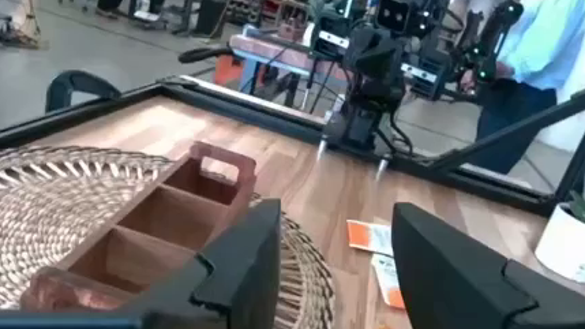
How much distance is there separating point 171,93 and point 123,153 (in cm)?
29.0

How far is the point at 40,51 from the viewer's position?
12.263 feet

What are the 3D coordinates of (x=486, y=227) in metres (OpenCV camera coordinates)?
(0.276, 0.089, 0.623)

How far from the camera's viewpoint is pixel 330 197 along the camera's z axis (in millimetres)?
588

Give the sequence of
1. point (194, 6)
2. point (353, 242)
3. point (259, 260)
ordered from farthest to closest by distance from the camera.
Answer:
point (194, 6)
point (353, 242)
point (259, 260)

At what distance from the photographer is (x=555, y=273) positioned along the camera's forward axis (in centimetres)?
54.6

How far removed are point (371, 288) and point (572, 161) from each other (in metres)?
0.484

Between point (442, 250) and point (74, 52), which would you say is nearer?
point (442, 250)

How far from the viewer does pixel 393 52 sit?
0.567m

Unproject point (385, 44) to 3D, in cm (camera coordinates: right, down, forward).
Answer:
(12.1, -15.6, 56.5)

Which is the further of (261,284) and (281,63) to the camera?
(281,63)

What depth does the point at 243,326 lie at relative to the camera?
6.4 centimetres

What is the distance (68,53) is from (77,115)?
308.9cm

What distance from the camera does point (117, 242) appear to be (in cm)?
31.4

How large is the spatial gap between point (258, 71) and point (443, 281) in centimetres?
218.0

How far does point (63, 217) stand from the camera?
0.393 meters

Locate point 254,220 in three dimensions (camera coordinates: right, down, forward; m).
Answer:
(-0.008, 0.011, 0.092)

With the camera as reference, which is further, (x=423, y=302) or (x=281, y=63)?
(x=281, y=63)

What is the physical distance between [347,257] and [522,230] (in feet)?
1.131

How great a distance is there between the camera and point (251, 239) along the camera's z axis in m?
0.082

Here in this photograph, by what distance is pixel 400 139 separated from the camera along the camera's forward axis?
83.7 cm

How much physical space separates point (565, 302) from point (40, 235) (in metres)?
0.390

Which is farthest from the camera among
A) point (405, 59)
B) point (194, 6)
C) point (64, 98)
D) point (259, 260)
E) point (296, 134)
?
point (194, 6)
